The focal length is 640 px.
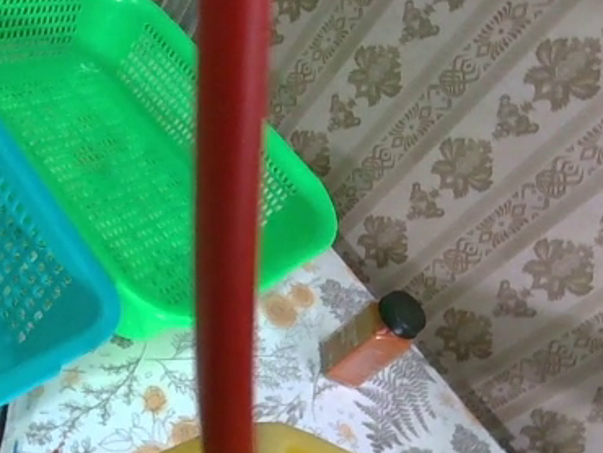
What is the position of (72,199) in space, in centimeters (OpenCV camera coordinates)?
(-20.9, -2.5, 56.1)

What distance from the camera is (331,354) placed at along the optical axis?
607mm

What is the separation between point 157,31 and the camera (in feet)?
2.158

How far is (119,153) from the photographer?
631mm

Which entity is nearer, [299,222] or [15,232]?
[15,232]

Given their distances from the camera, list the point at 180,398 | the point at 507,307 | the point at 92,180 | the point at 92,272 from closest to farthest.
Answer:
1. the point at 92,272
2. the point at 180,398
3. the point at 92,180
4. the point at 507,307

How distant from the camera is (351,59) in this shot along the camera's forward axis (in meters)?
0.729

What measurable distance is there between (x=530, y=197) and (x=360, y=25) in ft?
0.849

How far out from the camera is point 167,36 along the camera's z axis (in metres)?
0.655

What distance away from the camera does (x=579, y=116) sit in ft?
2.020

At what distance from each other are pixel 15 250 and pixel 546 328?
53.3cm

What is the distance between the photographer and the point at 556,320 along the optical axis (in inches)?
26.83

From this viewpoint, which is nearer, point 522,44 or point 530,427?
point 522,44

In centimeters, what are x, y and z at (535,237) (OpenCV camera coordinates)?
(23.7, 1.1, 67.0)

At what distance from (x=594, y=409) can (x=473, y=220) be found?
230 millimetres

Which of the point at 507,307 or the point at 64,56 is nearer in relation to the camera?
the point at 64,56

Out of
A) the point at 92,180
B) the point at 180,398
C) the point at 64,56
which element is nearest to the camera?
the point at 180,398

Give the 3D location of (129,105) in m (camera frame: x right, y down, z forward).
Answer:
(-0.189, -0.133, 0.681)

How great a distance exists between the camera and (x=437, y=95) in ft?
2.251

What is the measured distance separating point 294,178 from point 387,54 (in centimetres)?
19.0

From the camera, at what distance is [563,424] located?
0.710 metres

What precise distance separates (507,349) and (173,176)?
16.16 inches
